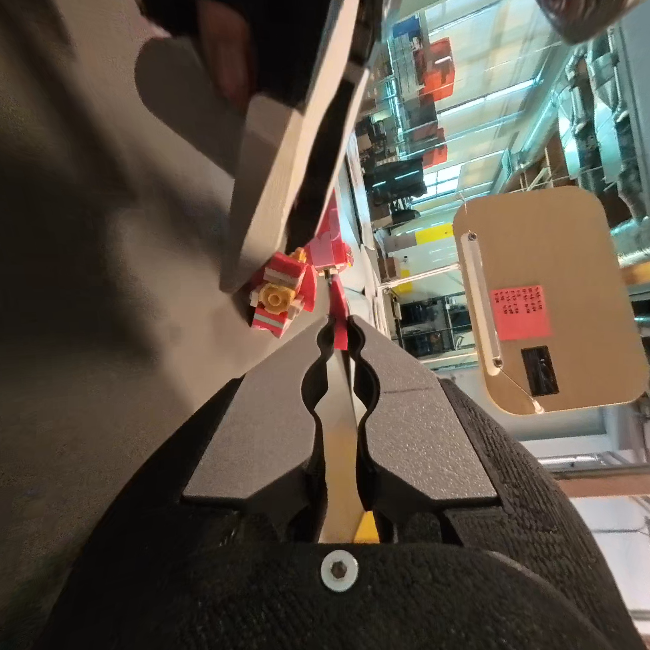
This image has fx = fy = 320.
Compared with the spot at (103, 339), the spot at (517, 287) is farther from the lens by 38 cm.
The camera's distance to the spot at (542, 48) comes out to 419 cm.
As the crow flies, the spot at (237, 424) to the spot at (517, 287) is 51 cm.
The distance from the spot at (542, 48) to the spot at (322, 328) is 600 cm.
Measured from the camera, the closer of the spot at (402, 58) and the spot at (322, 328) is the spot at (322, 328).
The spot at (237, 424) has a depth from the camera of 8 cm.
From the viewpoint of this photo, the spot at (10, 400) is 7 cm away.
